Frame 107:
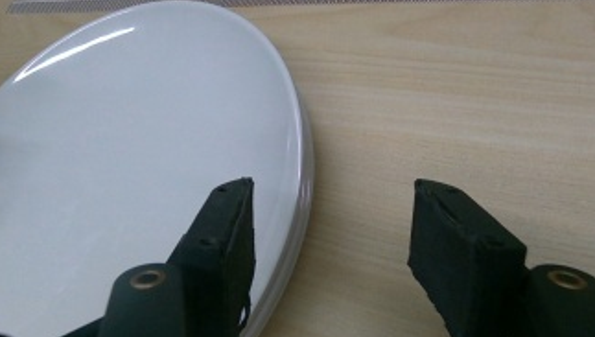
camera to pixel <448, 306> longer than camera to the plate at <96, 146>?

No

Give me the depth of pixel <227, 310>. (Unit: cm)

7.3

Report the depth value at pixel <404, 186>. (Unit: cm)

14.9

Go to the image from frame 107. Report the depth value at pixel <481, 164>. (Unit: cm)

14.3

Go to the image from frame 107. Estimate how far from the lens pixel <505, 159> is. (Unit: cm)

14.1

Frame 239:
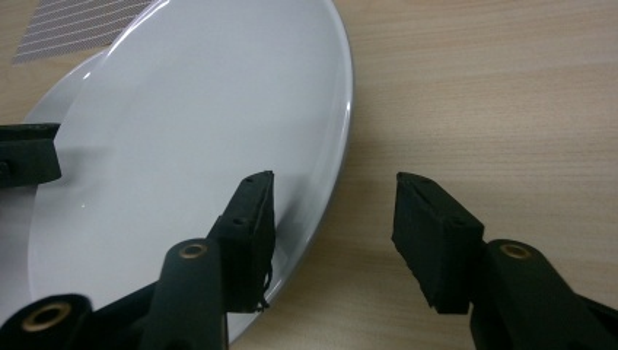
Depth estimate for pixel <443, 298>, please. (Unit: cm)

7.3

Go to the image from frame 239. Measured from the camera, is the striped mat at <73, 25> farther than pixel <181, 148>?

Yes

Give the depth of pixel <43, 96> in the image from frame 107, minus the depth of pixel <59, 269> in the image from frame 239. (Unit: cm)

4.9

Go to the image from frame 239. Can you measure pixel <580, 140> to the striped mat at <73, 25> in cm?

40.5

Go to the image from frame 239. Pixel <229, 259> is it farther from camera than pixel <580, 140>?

No

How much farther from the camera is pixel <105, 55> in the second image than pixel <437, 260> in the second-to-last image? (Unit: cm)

12.4

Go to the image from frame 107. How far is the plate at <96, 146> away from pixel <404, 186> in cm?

15.4

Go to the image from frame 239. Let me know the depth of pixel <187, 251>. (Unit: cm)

6.7

